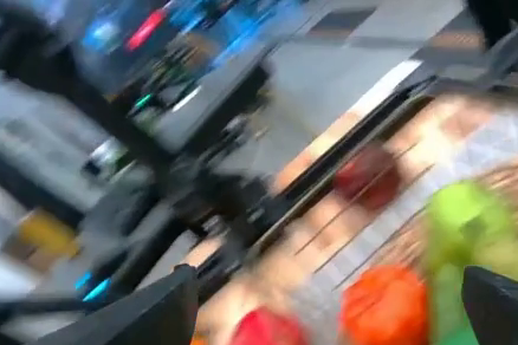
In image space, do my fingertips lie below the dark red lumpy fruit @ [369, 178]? yes
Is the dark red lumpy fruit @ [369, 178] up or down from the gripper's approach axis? down
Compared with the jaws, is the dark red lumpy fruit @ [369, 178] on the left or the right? right
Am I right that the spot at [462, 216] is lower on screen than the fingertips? no
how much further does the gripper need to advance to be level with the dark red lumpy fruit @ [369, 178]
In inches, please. about 13.5 inches
